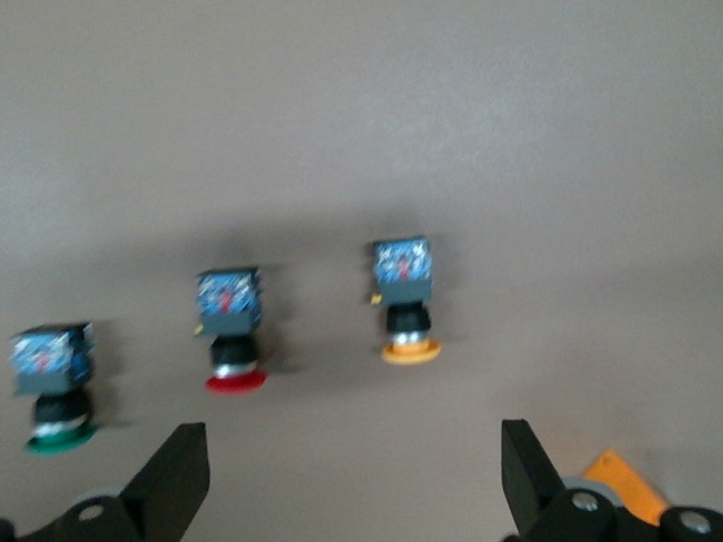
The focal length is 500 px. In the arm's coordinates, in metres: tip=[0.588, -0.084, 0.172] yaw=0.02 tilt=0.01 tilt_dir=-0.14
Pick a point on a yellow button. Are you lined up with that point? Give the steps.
Yellow button: pixel (406, 299)
Going straight down, the gripper lands at: (366, 303)
Offset right in the picture ~ 0.027 m
Offset up in the picture ~ 0.008 m
Picture right, in the arm's axes = (cos(yaw), sin(yaw)) = (cos(0.02), sin(0.02)) = (1.000, 0.020)
Picture up, in the arm's axes = (-sin(yaw), cos(yaw)) = (-0.020, 1.000)
Move = offset right * picture right + offset up * picture up = 0.027 * (1.000, 0.020) + 0.008 * (-0.020, 1.000) = (0.027, 0.009) m
Target = tip + move = (0.588, -0.084) + (0.027, 0.009) = (0.615, -0.075) m
Length of the move = sqrt(0.027**2 + 0.009**2) = 0.028 m
Lined up (within 0.02 m)? 0.028 >= 0.02, so no
